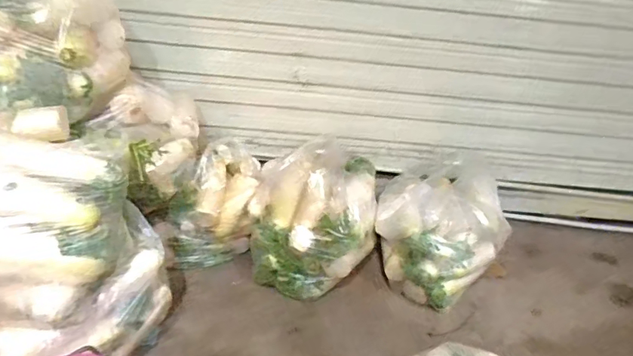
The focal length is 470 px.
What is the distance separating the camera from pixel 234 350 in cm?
128.7

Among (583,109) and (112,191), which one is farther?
(583,109)

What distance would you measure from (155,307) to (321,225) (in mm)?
457

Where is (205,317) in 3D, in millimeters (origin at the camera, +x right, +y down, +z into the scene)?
(-306, 388, 1299)

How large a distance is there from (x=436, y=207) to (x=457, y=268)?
0.588ft

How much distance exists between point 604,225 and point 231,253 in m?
1.351

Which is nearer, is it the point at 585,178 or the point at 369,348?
the point at 369,348

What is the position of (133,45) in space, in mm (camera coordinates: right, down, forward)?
(-613, -443, 1596)

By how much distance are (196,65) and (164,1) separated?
0.228 metres

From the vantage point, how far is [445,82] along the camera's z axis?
168.9 cm

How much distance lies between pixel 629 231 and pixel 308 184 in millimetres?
1281

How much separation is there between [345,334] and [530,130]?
964mm

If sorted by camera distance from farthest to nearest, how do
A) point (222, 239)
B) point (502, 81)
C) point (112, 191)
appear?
point (502, 81) → point (222, 239) → point (112, 191)

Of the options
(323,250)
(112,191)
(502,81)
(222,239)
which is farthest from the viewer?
(502,81)

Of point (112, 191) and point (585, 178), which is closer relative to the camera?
point (112, 191)

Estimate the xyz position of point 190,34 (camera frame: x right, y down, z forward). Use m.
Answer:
(-0.436, -0.498, 1.648)

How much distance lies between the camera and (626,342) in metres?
1.310

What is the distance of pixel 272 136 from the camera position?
1.791 metres

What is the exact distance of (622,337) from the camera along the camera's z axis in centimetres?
132.6

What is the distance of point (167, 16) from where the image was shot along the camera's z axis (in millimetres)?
1606

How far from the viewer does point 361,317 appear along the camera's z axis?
133.8cm

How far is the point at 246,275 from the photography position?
1.388 meters

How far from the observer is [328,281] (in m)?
1.344
